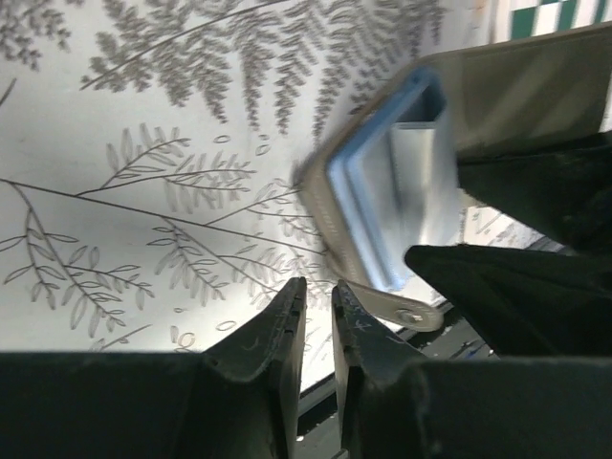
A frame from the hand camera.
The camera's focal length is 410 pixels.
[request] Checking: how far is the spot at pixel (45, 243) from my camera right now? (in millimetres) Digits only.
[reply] 106
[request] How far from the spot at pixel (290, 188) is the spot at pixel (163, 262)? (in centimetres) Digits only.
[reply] 5
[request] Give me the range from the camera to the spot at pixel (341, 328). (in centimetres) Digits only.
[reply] 10
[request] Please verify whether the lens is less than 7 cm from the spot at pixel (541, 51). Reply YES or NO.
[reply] NO.
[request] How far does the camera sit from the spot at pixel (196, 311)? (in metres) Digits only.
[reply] 0.15
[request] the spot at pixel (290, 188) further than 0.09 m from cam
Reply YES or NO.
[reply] YES.
